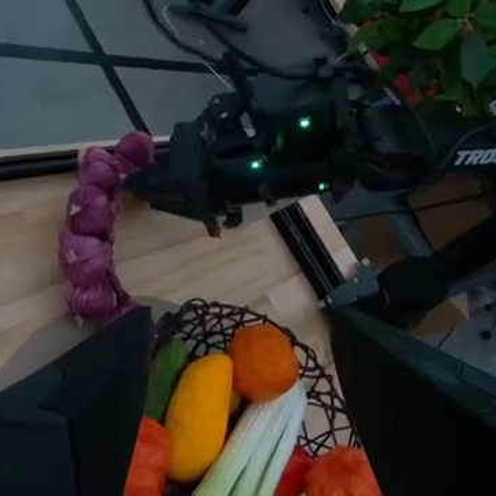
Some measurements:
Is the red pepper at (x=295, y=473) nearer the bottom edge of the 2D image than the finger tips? Yes.
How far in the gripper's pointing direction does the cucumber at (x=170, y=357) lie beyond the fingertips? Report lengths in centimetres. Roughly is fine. Roughly 28 cm.
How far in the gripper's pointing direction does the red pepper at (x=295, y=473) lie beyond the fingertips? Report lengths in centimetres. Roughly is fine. Roughly 24 cm.
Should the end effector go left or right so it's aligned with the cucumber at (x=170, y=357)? Left.
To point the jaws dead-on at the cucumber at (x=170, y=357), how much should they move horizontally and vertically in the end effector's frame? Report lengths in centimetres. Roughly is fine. 5 cm left, 19 cm down.
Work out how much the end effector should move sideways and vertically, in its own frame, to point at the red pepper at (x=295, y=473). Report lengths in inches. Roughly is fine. 3 in right, 12 in down.
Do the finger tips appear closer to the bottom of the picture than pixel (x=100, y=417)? No.
